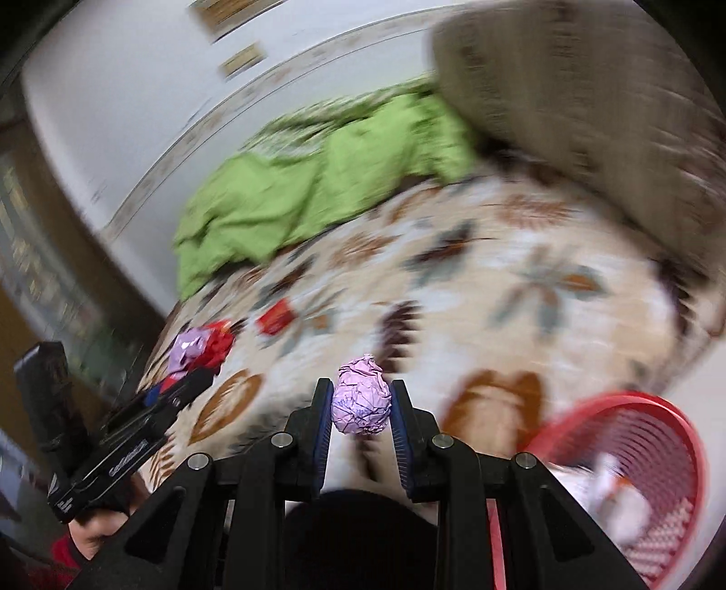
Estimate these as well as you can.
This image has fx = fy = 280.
How far is the crumpled pink paper ball at (362, 397) from where the picture was taken?
Answer:
10.6 centimetres
How far from the camera would you say pixel (544, 267) is?
Answer:
29.3 centimetres
Estimate the camera's range to pixel (339, 124).
Answer:
74.9 centimetres
Need the farther of pixel (326, 297) and pixel (488, 414) from the camera.
Answer:
pixel (326, 297)
Can you tell how far pixel (233, 403) is from the camera?
Answer:
39.3 centimetres
For this image, determine the depth of pixel (122, 271).
Answer:
100.2 centimetres
Tell me the distance between the camera and pixel (199, 163).
Answer:
87.8 centimetres
